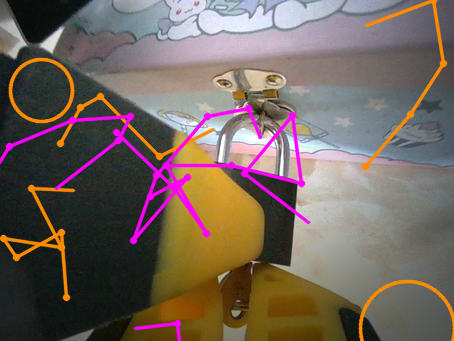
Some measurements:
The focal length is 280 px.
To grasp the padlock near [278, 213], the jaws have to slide right.
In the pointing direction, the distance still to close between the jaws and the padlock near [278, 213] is 6 millimetres.
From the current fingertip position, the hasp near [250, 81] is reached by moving 7 millimetres right, 60 millimetres up and 24 millimetres forward.
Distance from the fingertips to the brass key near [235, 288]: 18 millimetres.
